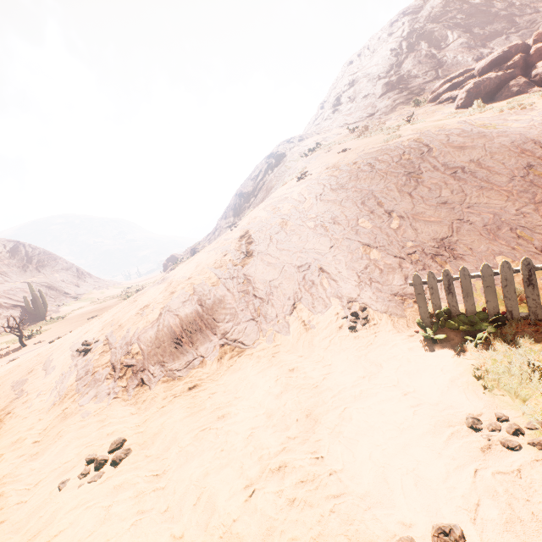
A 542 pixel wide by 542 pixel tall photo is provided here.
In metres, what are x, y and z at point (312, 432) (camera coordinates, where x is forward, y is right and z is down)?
(3.23, 0.49, 1.92)

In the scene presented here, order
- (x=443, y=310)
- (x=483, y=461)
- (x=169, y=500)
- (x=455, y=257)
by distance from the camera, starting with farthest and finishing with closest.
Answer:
(x=455, y=257), (x=443, y=310), (x=169, y=500), (x=483, y=461)

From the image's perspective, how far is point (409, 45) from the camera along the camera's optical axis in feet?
89.1

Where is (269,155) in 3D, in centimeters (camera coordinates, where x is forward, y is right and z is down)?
(2652, -12, -1131)

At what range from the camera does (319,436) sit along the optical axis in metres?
3.08

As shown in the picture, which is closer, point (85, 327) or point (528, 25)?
point (85, 327)

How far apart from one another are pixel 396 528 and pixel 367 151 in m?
11.6

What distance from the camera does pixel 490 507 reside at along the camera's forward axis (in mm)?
2006

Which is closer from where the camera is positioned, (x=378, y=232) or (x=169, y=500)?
(x=169, y=500)

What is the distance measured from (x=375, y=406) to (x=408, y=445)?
614 mm

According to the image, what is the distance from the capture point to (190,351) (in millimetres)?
6129

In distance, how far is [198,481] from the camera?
2.97 m

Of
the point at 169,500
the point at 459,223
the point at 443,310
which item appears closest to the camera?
the point at 169,500

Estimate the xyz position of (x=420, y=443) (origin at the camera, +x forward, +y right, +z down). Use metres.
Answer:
(2.68, 1.48, 1.70)

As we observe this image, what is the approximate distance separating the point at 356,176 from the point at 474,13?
3216cm

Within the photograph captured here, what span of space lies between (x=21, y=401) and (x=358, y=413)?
7166mm

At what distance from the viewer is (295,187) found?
1139 cm

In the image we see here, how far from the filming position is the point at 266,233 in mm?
8977

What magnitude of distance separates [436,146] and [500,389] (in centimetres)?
834

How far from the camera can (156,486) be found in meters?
3.04

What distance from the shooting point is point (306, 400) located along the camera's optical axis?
3814 millimetres

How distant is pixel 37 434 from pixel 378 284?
7.05m

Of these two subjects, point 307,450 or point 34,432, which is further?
point 34,432
